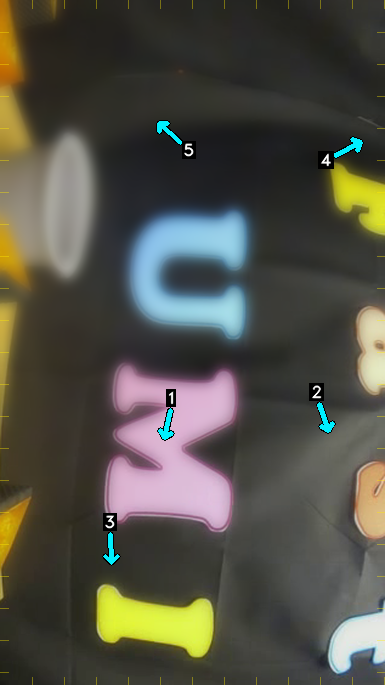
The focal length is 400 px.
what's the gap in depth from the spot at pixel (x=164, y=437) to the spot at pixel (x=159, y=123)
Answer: 16.9 centimetres
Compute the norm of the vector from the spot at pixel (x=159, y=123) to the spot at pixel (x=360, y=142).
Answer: 70.1 centimetres
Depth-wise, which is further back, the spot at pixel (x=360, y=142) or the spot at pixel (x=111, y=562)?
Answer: The spot at pixel (x=360, y=142)
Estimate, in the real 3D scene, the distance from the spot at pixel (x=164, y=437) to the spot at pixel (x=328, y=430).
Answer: 40.9 centimetres
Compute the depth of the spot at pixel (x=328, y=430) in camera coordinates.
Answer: 79.6 centimetres
